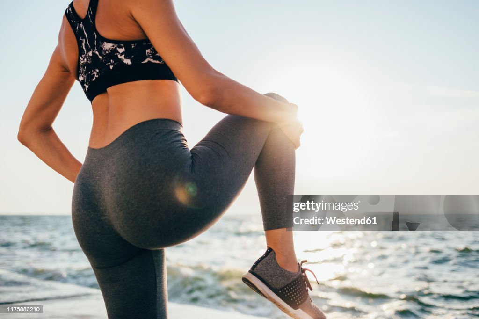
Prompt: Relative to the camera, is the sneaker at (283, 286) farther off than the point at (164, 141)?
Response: Yes.

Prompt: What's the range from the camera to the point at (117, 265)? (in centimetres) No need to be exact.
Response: 126 cm.

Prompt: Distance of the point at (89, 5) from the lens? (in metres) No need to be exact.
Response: 1.17 m.

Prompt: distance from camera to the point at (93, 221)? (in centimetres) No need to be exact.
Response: 118 cm.

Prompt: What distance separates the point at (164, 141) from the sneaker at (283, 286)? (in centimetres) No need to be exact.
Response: 55 cm.

